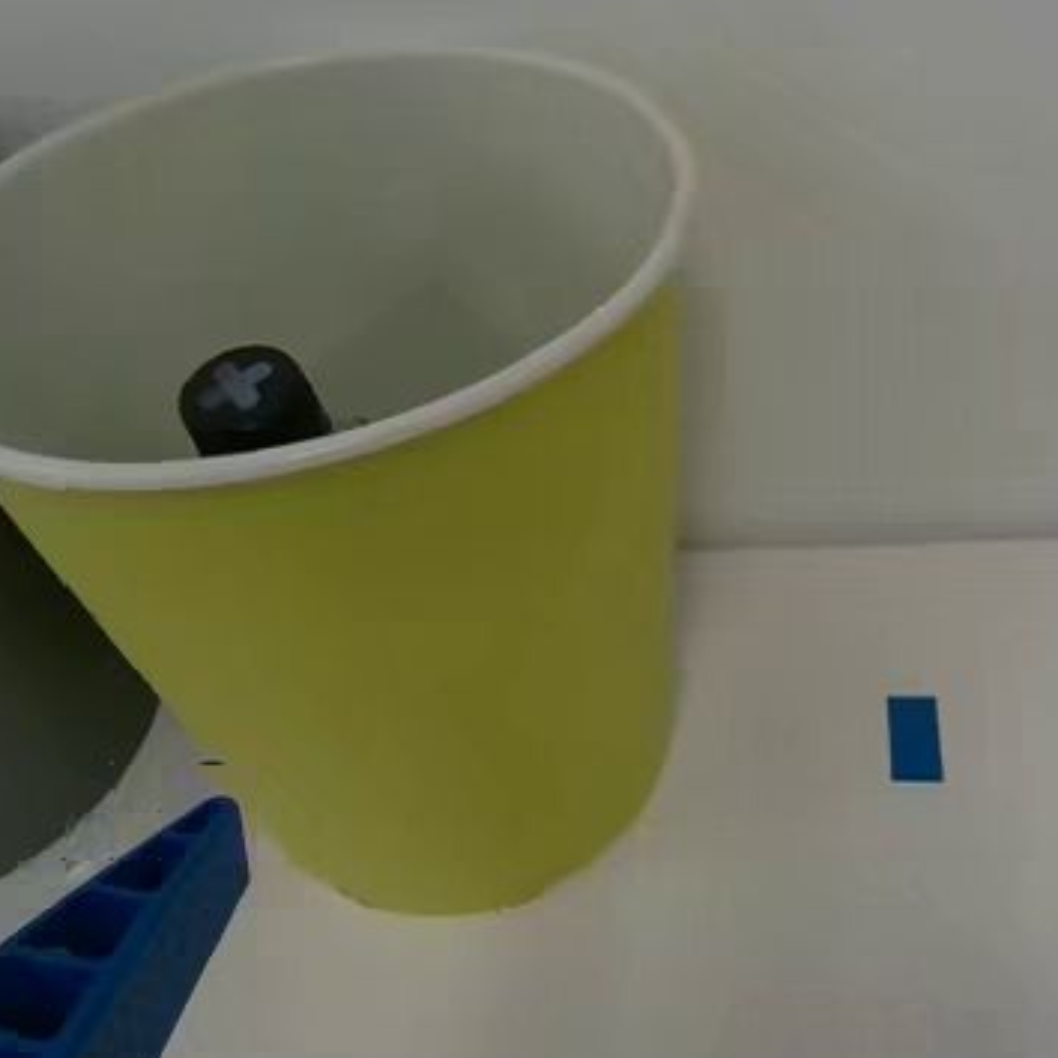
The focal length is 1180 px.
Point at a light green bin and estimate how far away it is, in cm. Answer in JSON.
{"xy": [419, 569], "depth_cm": 26.6}
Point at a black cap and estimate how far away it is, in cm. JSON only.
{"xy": [246, 398], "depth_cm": 28.1}
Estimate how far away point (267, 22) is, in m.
0.368
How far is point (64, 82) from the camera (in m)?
0.384
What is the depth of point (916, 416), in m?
0.472
